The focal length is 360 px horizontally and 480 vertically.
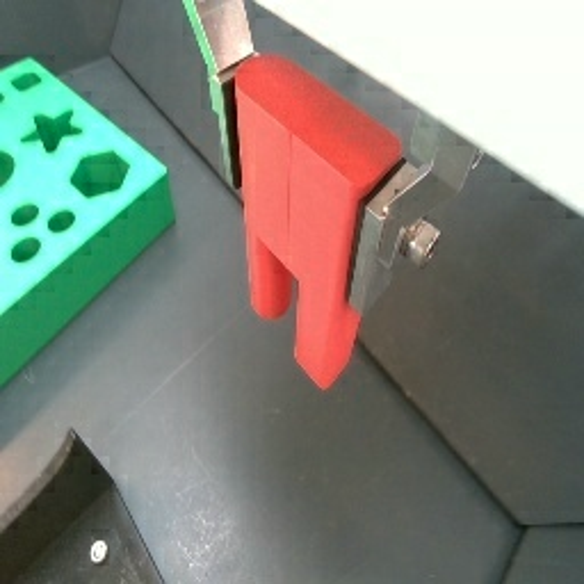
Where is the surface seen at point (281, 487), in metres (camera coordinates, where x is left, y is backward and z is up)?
(0.003, -0.267, -0.110)

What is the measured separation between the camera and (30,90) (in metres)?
0.38

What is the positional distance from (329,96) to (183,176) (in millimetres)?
319

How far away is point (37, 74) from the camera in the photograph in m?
0.40

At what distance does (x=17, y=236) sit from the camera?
0.949ft

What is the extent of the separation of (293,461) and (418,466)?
0.10 meters

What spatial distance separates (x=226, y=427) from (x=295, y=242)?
179 mm

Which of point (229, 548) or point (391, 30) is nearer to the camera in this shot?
point (391, 30)

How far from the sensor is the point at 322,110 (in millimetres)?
121

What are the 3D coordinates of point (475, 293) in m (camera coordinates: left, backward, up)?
(-0.148, -0.275, -0.001)

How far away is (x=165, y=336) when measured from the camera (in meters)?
0.32

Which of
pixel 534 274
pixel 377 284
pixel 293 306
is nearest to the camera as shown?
pixel 377 284

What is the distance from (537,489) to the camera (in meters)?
0.25

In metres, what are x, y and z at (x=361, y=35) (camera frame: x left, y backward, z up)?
(-0.017, -0.077, 0.042)

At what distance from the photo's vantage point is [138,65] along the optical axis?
479mm

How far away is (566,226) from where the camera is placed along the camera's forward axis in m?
0.25

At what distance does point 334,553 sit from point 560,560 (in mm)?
149

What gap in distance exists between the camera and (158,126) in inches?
17.70

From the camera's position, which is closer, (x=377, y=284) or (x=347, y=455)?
(x=377, y=284)

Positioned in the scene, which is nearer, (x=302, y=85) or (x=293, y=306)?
(x=302, y=85)

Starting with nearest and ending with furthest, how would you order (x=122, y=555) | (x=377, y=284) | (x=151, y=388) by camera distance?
1. (x=377, y=284)
2. (x=122, y=555)
3. (x=151, y=388)

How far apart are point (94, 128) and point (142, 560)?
0.996ft

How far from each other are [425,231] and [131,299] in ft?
0.95
